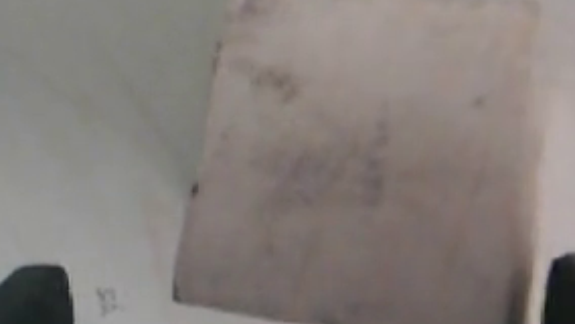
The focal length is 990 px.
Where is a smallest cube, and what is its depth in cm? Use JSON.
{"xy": [365, 197], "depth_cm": 11.2}
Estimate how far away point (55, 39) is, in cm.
17.5
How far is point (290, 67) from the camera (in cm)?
11.9
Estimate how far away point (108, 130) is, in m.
0.168
